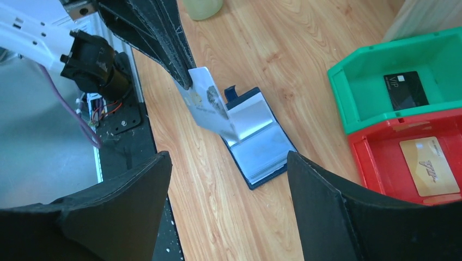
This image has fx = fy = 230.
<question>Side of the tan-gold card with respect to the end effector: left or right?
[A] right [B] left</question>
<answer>[A] right</answer>
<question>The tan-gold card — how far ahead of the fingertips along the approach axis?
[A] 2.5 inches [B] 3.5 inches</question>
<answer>[B] 3.5 inches</answer>
